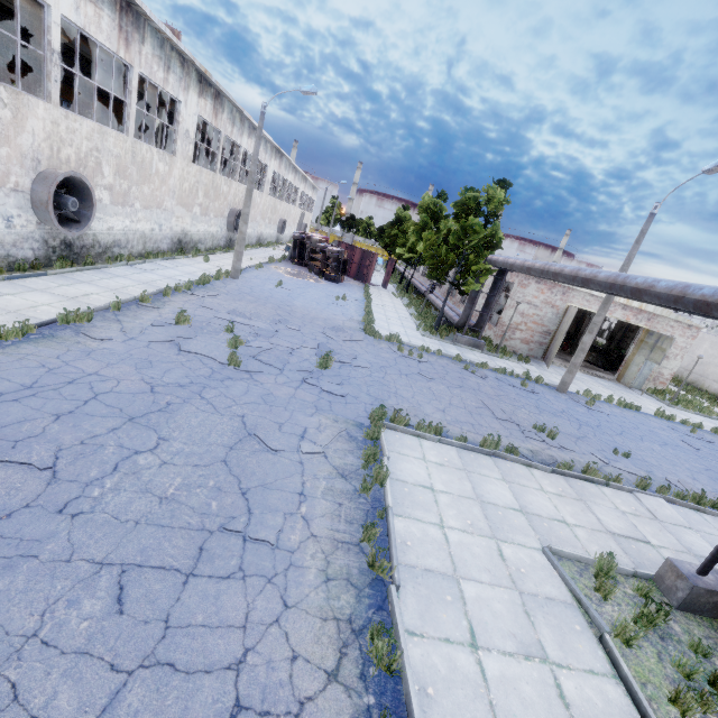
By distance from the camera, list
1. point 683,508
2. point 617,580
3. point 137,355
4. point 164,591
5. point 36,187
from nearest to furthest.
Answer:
point 164,591 → point 617,580 → point 137,355 → point 683,508 → point 36,187

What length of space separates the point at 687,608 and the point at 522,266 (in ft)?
41.2

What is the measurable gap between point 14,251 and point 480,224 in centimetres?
2022

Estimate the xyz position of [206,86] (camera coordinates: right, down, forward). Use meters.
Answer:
(-8.75, -15.65, 20.66)

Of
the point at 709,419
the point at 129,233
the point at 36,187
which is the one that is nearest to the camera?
the point at 36,187

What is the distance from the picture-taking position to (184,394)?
8.03m

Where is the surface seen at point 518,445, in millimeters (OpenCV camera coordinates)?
(4690, 2551, 10531)

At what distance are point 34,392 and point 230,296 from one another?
1076cm

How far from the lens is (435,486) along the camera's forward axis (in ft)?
24.6

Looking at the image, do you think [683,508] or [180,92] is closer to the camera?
[683,508]

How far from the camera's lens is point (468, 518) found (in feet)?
22.4

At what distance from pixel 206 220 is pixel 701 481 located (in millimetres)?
29444

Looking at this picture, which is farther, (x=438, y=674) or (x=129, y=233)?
(x=129, y=233)

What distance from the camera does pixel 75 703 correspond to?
308cm

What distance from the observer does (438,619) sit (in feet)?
15.6

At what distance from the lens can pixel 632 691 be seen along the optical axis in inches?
177

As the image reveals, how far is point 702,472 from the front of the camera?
12.8 metres

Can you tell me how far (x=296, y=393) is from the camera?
9633 millimetres

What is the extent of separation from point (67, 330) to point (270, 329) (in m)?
6.19

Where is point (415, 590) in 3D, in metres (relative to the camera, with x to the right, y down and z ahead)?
(0.80, 3.26, 5.06)

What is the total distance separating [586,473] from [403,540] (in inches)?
272

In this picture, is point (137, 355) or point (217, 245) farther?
point (217, 245)

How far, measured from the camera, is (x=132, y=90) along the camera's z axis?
1509cm
